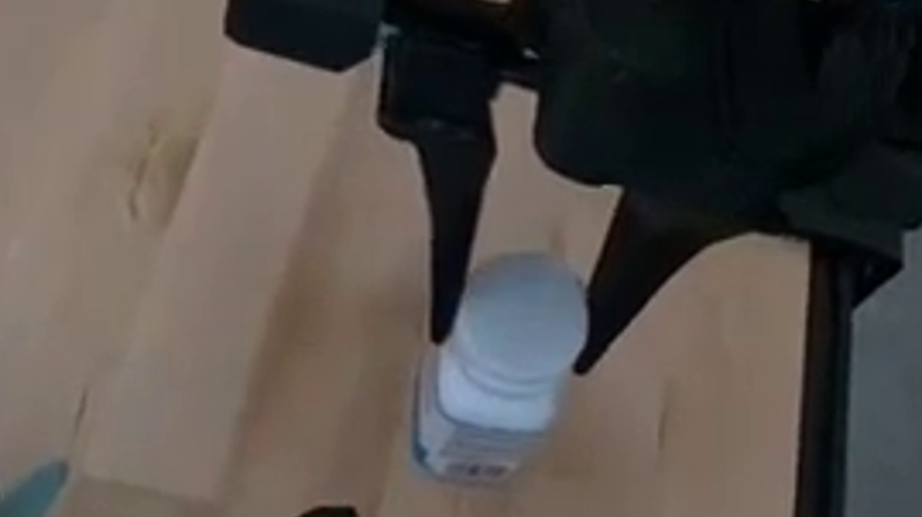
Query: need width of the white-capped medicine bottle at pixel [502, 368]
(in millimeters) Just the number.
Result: 36
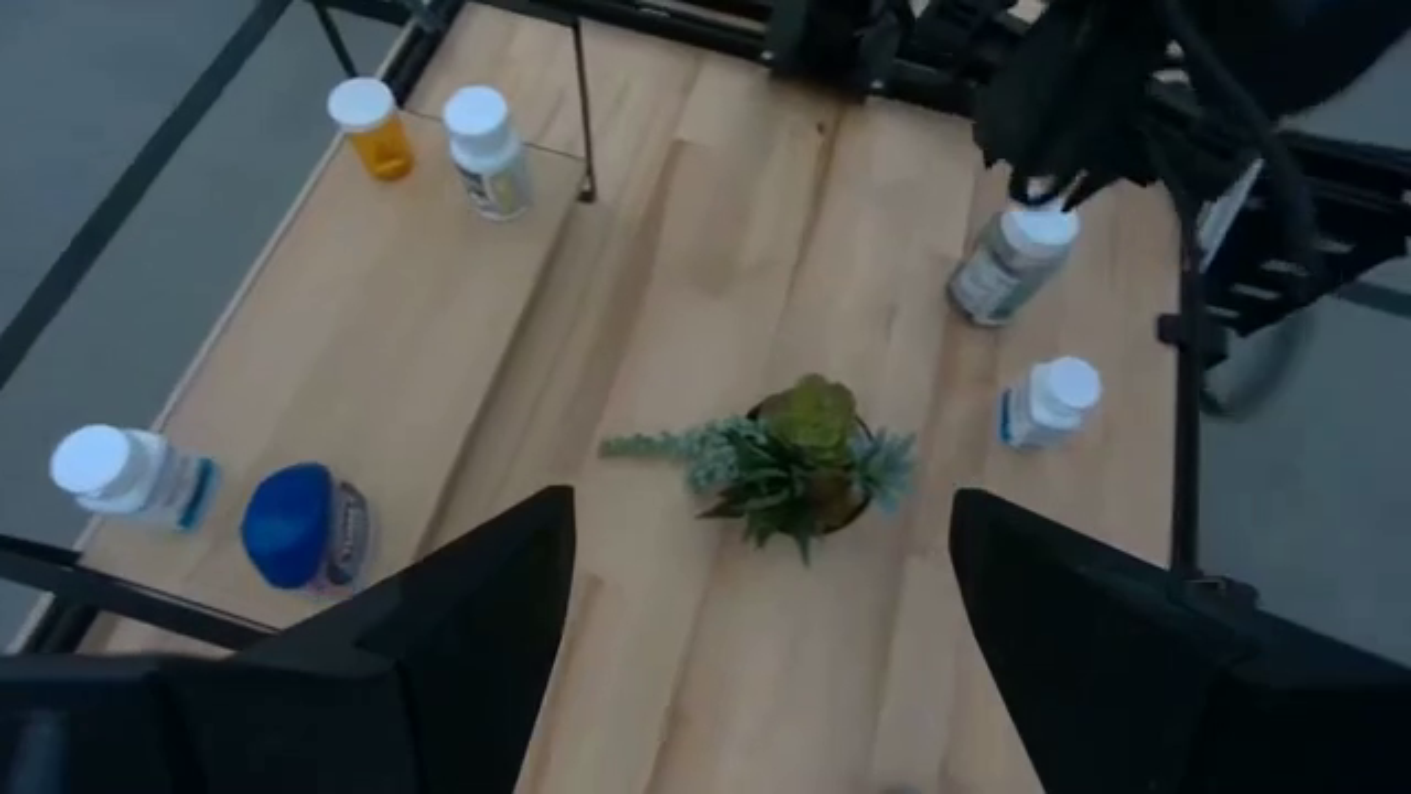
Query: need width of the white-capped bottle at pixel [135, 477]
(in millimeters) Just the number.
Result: 48
